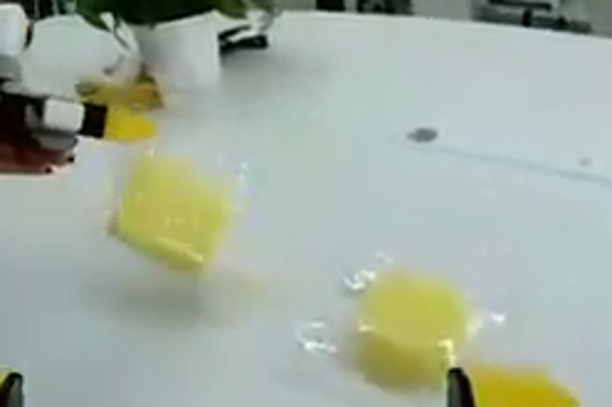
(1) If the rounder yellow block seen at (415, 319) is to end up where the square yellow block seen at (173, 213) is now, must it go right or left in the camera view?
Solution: left
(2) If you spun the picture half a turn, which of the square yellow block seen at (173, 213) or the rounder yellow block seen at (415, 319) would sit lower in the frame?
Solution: the square yellow block
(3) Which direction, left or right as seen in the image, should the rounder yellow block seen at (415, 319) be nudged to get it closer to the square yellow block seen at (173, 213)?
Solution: left
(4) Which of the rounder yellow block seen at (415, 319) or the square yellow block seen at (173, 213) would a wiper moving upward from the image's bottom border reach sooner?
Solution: the rounder yellow block
